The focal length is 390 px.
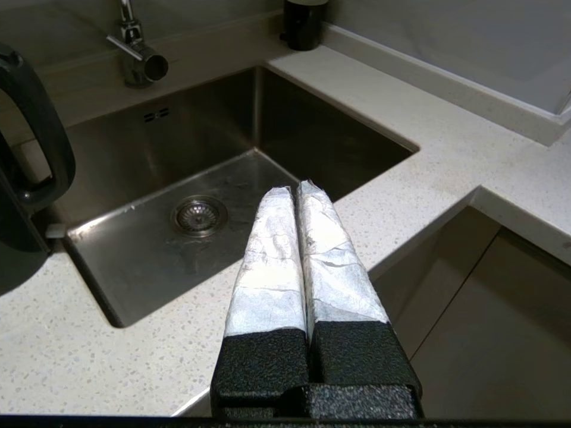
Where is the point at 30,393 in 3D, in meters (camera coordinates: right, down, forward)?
(-0.215, 0.152, 0.308)

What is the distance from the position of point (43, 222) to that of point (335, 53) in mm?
671

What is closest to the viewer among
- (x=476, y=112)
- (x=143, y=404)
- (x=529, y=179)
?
(x=143, y=404)

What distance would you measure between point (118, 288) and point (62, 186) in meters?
0.330

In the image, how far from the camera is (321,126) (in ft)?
2.440

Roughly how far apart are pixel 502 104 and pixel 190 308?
0.589 m

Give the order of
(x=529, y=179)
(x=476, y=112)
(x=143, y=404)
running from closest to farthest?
(x=143, y=404) → (x=529, y=179) → (x=476, y=112)

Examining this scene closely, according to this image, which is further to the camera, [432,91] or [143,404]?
[432,91]

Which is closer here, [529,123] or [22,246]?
[22,246]

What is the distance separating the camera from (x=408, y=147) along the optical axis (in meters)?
0.626

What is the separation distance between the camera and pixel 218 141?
0.845 meters

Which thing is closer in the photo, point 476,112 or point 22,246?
point 22,246

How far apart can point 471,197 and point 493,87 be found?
9.04 inches

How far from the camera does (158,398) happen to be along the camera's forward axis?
31.5cm

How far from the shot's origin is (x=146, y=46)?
0.639m

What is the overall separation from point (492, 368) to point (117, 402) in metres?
0.644

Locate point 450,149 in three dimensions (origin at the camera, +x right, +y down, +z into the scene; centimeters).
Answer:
(25.1, -9.9, 61.2)

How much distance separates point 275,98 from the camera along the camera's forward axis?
2.653 ft

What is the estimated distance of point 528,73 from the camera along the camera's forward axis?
0.619 m

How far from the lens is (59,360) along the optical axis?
1.082 ft

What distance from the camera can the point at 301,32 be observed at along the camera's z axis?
2.622 ft

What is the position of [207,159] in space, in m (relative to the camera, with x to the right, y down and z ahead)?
(-0.175, -0.121, 0.855)

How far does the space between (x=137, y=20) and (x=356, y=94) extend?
0.394 meters
